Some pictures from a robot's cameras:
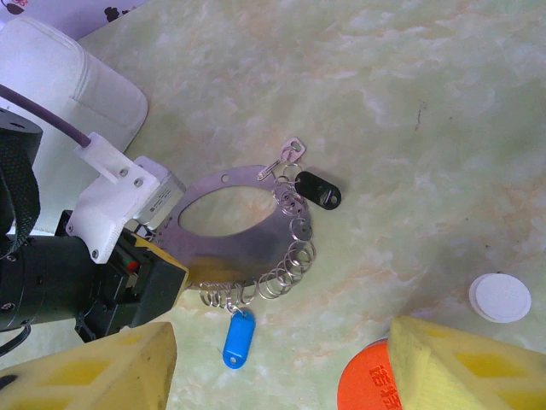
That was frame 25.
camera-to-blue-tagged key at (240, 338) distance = 281 mm
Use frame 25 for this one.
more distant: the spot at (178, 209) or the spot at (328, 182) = the spot at (178, 209)
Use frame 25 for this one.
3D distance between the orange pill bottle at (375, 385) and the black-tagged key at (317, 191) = 173 mm
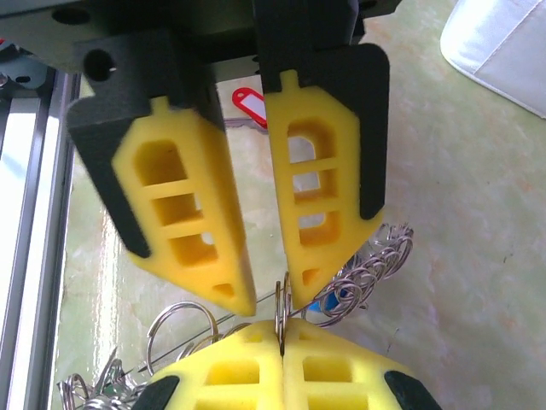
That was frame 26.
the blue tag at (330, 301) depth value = 230 mm
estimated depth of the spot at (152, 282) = 228 mm
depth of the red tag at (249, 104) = 285 mm
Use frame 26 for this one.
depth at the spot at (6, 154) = 253 mm
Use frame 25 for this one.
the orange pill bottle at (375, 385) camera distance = 142 mm
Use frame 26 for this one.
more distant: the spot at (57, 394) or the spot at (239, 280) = the spot at (57, 394)
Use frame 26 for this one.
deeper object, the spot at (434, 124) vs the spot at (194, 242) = the spot at (434, 124)
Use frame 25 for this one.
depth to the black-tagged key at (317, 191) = 289 mm
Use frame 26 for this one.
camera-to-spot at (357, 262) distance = 245 mm
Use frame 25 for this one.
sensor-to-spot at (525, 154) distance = 235 mm
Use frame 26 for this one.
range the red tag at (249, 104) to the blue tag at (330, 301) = 173 mm
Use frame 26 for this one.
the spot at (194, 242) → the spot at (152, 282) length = 159 mm
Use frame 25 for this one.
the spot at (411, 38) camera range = 295 mm
